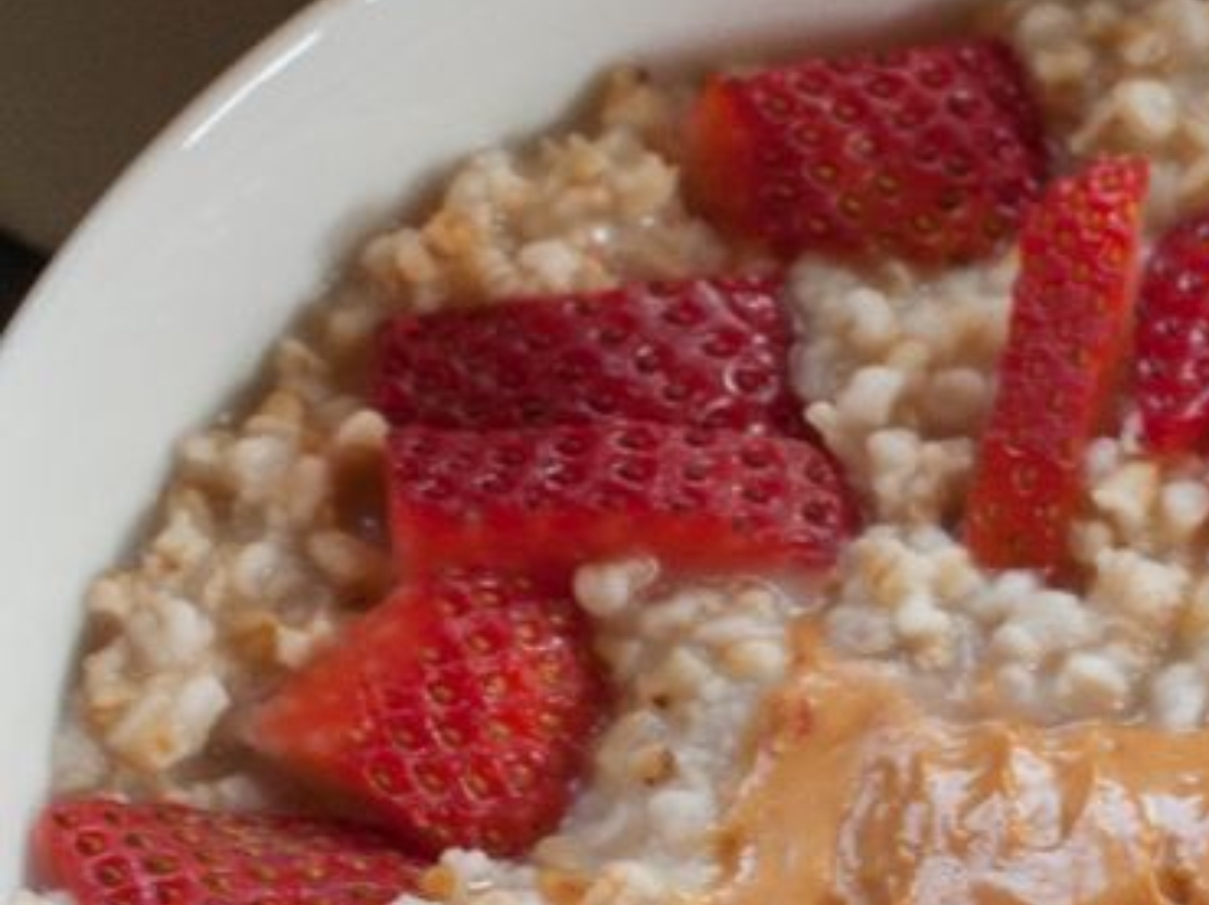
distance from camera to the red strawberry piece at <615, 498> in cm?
47.1 cm
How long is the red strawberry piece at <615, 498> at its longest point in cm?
3.1 cm
